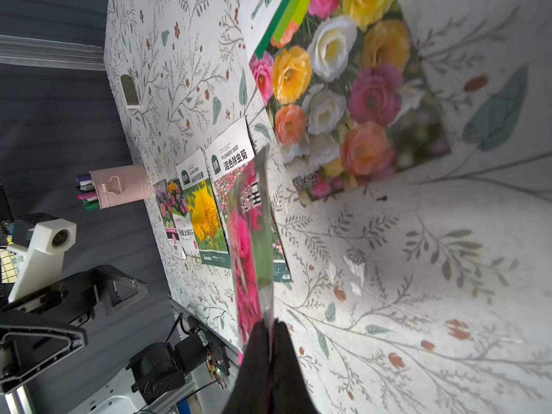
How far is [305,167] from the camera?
7.51 inches

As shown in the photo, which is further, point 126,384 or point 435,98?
point 126,384

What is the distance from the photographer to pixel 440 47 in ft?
0.365

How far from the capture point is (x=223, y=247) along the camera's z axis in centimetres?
34.8

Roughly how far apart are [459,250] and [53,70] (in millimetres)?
971

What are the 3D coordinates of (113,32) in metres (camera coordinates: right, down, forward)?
(-0.372, -0.372, 0.517)

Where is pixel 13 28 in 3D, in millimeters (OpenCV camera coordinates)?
(-636, -403, 541)

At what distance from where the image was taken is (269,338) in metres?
0.084

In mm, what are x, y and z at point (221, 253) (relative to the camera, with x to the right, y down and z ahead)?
(-86, 67, 359)

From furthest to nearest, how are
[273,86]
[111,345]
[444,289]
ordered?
1. [111,345]
2. [273,86]
3. [444,289]

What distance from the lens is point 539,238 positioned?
105 millimetres

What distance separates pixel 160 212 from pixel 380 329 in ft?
1.794

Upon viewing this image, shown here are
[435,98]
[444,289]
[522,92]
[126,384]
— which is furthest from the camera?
[126,384]

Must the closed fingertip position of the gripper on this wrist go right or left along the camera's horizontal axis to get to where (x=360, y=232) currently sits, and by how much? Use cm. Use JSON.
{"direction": "right", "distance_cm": 6.2}

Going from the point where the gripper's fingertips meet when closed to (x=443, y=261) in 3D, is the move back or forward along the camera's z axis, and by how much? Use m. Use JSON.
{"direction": "forward", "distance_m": 0.039}

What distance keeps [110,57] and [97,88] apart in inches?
6.30

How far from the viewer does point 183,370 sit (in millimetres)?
478

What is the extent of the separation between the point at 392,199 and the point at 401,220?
0.013m

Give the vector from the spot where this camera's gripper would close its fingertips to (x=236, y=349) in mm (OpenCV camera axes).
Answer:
(-72, 191, 326)

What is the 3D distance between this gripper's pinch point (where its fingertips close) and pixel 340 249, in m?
0.106

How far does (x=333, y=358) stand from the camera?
8.98 inches

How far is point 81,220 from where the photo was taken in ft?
2.151

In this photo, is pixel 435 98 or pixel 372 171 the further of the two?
pixel 372 171

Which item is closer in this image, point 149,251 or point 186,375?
point 186,375

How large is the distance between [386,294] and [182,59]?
34.8 centimetres

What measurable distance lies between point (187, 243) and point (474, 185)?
458 mm

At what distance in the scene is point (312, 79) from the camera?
0.166 meters
